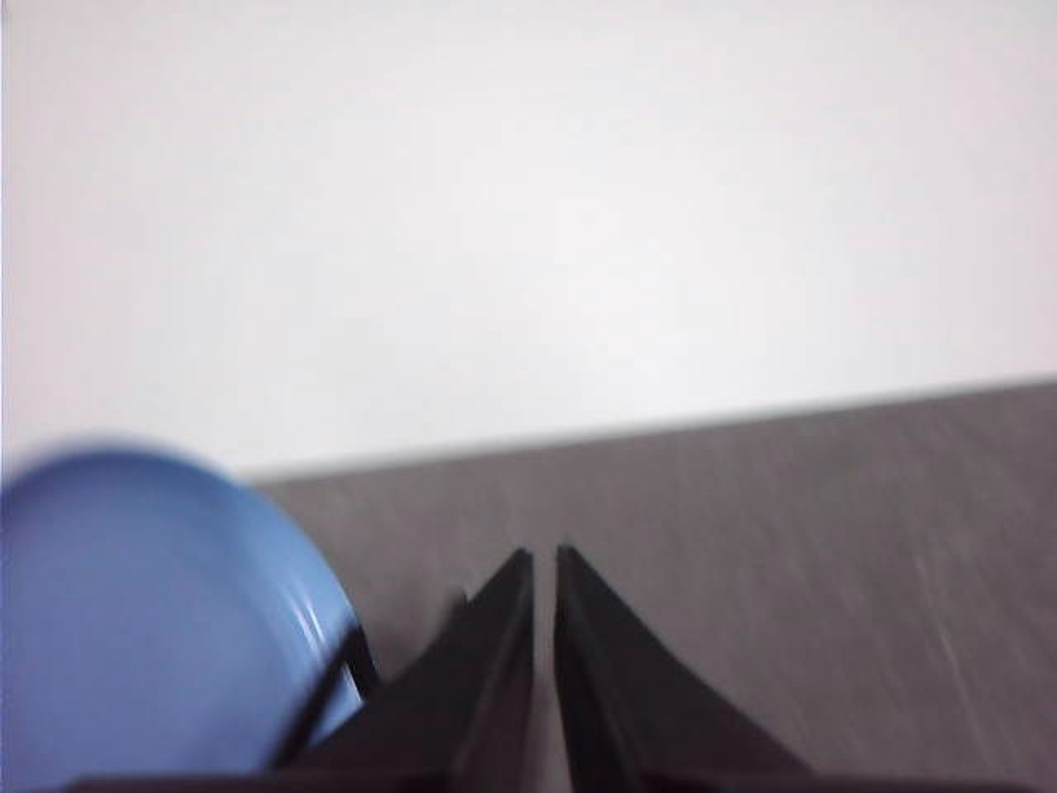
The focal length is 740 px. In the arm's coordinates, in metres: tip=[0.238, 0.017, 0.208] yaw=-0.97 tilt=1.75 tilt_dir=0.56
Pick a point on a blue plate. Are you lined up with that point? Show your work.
Blue plate: at (149, 612)
Going straight down, the gripper lands: below the picture
Gap right in the picture ≈ -0.191 m
Gap up in the picture ≈ 0.195 m
Picture right, in the arm's axes = (cos(yaw), sin(yaw)) = (cos(-0.97), sin(-0.97)) = (0.565, -0.825)
Picture up, in the arm's axes = (-sin(yaw), cos(yaw)) = (0.825, 0.565)
Move = gap right × picture right + gap up × picture up = -0.191 × (0.565, -0.825) + 0.195 × (0.825, 0.565) = (0.053, 0.268) m
New position = tip + move = (0.238, 0.017) + (0.053, 0.268) = (0.291, 0.285) m
Distance to move = √(0.053² + 0.268²) = 0.273 m
Lined up (within 0.02 m)? 0.273 ≥ 0.02, so no
